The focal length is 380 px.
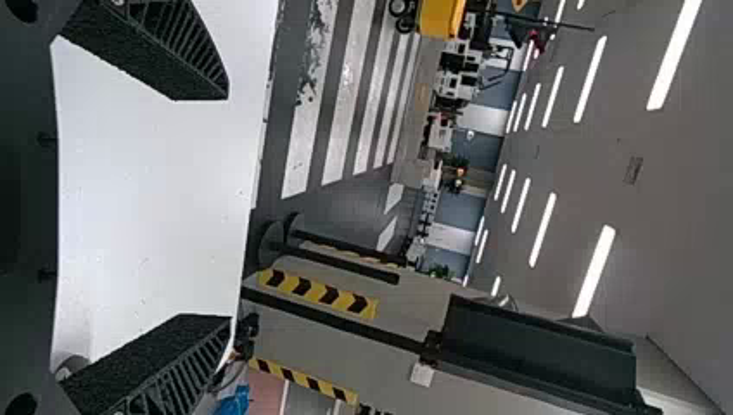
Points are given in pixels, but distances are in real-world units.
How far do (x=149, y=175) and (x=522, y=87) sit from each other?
13094 mm

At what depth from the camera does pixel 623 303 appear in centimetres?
312.9

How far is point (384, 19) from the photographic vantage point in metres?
3.765

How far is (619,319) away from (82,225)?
375.9cm

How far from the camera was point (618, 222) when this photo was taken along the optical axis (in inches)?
141.23

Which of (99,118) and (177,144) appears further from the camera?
(177,144)

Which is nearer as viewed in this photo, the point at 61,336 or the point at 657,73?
the point at 61,336

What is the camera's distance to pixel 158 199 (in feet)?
1.357

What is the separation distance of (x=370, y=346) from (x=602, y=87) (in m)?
4.758

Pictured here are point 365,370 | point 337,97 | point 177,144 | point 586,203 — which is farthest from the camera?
point 586,203

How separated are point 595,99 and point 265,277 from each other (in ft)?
16.447

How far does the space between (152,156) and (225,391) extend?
2.341 metres

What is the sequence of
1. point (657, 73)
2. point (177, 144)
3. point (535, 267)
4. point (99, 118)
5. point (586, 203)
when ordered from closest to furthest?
point (99, 118)
point (177, 144)
point (657, 73)
point (586, 203)
point (535, 267)

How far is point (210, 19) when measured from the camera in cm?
42.2

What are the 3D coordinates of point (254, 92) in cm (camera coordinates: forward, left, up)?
(54.3, 17.0, 16.4)

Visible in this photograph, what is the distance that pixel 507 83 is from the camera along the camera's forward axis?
42.487 ft

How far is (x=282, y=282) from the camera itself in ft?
7.948

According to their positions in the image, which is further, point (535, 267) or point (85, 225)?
point (535, 267)

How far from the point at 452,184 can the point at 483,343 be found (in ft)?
40.192

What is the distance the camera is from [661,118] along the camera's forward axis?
3.281 metres

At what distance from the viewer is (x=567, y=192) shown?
5281mm

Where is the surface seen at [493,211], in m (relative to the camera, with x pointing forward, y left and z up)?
(11.783, -3.803, -0.186)

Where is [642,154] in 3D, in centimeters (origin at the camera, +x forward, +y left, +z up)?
(346.4, -251.1, 47.7)
